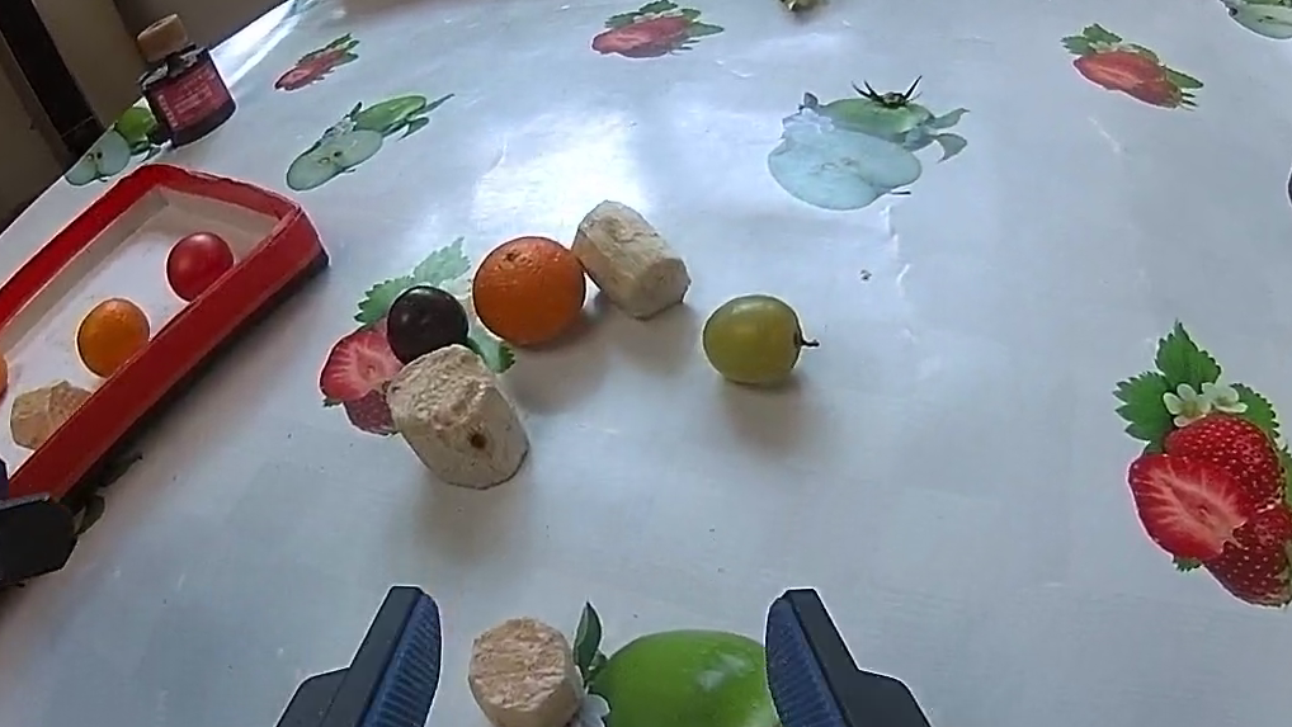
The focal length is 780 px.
To get to the dark round grape at (425, 317), which way along the depth axis does the small beige chunk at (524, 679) move, closer to the camera or farther from it?
farther
In image coordinates, is the green grape at (757, 340) located right or left of the small beige chunk?
right
which way must the dark round grape at (425, 317) travel sideways to end up centred in the photo?
right
With the green grape at (757, 340) as the fixed target, is the small beige chunk moved down or up in the image?
up
Compared to the small beige chunk, is the red-rimmed tray at (116, 242) more to the left or to the right in this photo?
left
The gripper's maximum opening is 0.06 metres. Is the green grape at (757, 340) too wide to go between the fingers? (Y/N)
N
Does the small beige chunk lie closer to the camera than the red-rimmed tray at (116, 242), or farther from it?
closer
